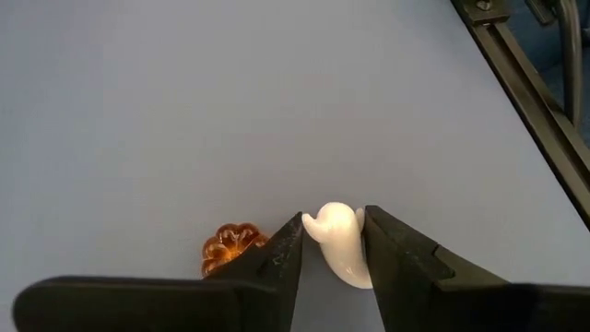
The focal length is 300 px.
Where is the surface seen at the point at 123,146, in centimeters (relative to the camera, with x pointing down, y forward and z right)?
(-0.9, 11.5, -6.8)

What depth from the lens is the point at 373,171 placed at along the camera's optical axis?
0.399 feet

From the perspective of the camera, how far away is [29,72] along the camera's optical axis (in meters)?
0.121

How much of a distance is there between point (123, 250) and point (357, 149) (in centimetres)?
9.5

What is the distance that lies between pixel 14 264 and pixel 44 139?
0.045m

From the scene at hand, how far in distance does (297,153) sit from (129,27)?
0.314ft

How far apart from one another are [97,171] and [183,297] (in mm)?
98

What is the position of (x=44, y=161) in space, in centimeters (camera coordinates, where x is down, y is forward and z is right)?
(-0.3, 11.0, -9.4)

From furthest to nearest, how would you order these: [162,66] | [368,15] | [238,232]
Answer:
1. [368,15]
2. [162,66]
3. [238,232]

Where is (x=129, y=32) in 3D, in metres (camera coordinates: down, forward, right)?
(-0.061, 0.132, -0.075)

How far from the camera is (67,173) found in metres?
0.109

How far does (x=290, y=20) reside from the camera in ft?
0.469

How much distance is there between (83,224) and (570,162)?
0.651ft

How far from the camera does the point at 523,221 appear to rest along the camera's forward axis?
0.397 ft

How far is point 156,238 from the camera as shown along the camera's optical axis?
0.105m

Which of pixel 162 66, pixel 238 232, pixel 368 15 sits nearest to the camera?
pixel 238 232

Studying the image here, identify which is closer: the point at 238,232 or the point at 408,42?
the point at 238,232

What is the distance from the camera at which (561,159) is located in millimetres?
130

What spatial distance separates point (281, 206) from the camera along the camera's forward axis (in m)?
0.113

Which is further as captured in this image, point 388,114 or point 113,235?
point 388,114

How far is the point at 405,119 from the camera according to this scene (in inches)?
5.17

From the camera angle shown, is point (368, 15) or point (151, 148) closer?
point (151, 148)
